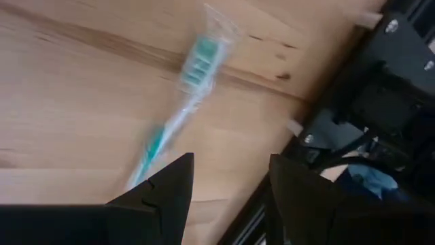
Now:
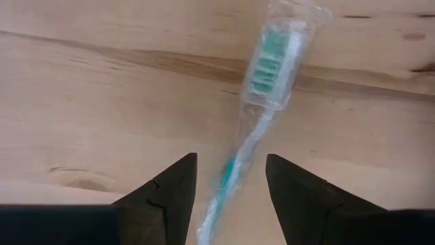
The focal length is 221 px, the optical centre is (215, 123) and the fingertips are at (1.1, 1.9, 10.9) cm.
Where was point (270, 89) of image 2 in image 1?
[200, 83]
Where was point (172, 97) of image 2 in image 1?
[110, 76]
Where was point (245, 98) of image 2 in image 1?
[179, 86]
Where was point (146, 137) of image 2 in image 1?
[76, 111]
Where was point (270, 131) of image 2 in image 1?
[195, 112]
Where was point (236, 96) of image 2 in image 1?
[169, 82]
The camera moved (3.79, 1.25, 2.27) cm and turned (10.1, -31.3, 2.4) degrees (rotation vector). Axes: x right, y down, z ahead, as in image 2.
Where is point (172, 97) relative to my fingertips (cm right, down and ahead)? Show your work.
Same point in image 1: (110, 76)
Lens distortion: small
Without the rotation = (110, 76) rotated by (-10.1, 31.3, -2.4) degrees = (238, 121)
Parallax in x = 238 − 172 = 66 px
Pixels from centre = 238 − 215 = 23 px
Depth = (focal length × move right − pixels from centre × move ahead) / parallax = (221 × 3.79 − 23 × 2.27) / 66 = (837.59 − 52.21) / 66 = 785.38 / 66 = 11.9 cm
Right of the camera = (x − centre x) × depth / focal length = (172 − 215) × 11.9 / 221 = -2.3 cm
Down from the camera = (y − centre y) × depth / focal length = (97 − 123) × 11.9 / 221 = -1.4 cm
From the fingertips = (right, down, depth) − fingertips = (-2.3, -1.4, 11.9) − (1.1, 1.9, 10.9) = (-3.4, -3.3, 1.0) cm
If I closed now, would that point be between the fingertips? no
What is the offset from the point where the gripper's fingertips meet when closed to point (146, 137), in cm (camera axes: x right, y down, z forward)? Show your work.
Same point in image 1: (76, 111)
Lens distortion: small
Without the rotation = (76, 111) rotated by (-10.1, 31.3, -2.4) degrees = (212, 153)
Parallax in x = 212 − 146 = 66 px
Pixels from centre = 212 − 215 = -3 px
Depth = (focal length × move right − pixels from centre × move ahead) / parallax = (221 × 3.79 − (-3) × 2.27) / 66 = (837.59 − (-6.81)) / 66 = 844.4 / 66 = 12.8 cm
Right of the camera = (x − centre x) × depth / focal length = (146 − 215) × 12.8 / 221 = -4.0 cm
Down from the camera = (y − centre y) × depth / focal length = (137 − 123) × 12.8 / 221 = 0.8 cm
From the fingertips = (right, down, depth) − fingertips = (-4.0, 0.8, 12.8) − (1.1, 1.9, 10.9) = (-5.1, -1.1, 1.9) cm
If I closed now, would that point be between the fingertips? no
